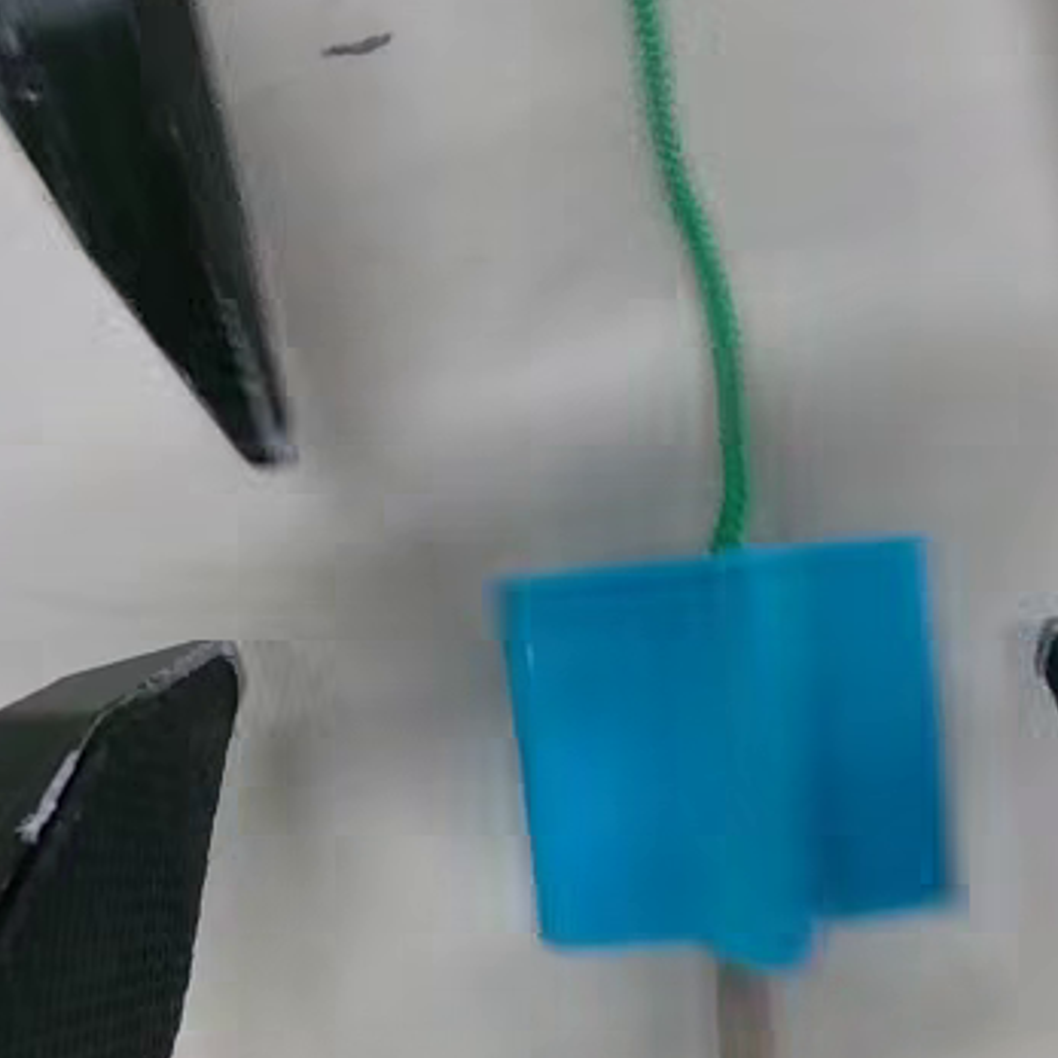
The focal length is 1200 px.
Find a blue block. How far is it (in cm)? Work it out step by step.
Position in the image: (730, 742)
Opposite edges: (525, 784), (940, 741)
Size in the image = sqrt((940 - 525)^2 + (784 - 741)^2) = 417 px
Real size: about 3.2 cm
Depth = focal length * real size / size in the image = 1200 * 3.2 / 417 = 9.2 cm
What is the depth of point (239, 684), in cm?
10.6
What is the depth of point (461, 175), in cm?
10.7
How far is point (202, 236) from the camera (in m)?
0.081
